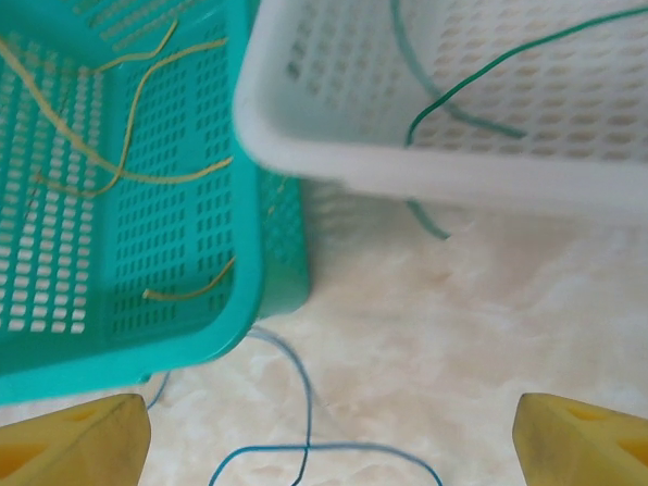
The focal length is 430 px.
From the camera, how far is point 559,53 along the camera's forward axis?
227 millimetres

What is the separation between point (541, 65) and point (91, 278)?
0.35m

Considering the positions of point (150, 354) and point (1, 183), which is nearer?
point (150, 354)

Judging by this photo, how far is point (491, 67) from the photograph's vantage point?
9.53 inches

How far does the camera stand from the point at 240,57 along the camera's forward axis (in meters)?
0.20

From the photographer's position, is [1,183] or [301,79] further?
[1,183]

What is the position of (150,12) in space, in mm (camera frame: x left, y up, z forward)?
(155, 205, 385)

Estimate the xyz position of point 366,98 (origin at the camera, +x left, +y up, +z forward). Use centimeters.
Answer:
(-2.3, 7.8, 23.2)

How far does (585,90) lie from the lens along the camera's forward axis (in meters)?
0.22

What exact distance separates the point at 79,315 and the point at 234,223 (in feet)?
0.78

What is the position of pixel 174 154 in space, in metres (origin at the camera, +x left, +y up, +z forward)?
(0.125, 0.074, 0.361)

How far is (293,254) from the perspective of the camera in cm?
24.4

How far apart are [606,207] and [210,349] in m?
0.14

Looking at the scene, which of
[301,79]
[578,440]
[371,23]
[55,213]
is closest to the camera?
[578,440]

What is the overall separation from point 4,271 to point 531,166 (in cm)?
34.5

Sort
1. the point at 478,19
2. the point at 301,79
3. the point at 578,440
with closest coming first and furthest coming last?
the point at 578,440, the point at 301,79, the point at 478,19

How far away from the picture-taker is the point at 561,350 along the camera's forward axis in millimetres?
197

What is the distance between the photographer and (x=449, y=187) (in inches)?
5.19

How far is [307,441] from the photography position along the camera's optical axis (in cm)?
24.3

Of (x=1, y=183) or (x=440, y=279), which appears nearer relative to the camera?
(x=440, y=279)

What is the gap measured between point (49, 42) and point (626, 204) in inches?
17.88

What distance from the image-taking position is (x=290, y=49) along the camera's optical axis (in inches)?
7.51

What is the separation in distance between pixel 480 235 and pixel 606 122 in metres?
0.08
